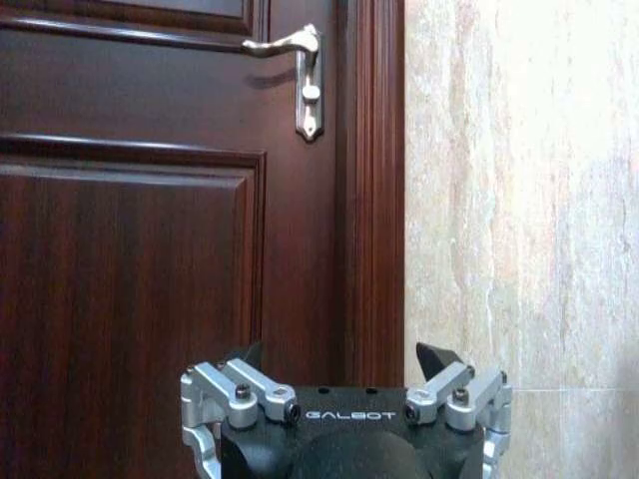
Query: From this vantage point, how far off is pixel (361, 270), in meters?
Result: 0.422 meters
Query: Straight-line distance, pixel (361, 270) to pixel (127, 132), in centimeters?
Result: 39.3 centimeters
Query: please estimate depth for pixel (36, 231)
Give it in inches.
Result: 18.8 inches
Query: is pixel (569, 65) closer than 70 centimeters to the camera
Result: Yep
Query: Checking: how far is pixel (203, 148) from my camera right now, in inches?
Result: 20.2 inches
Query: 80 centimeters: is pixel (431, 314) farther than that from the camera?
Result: Nope
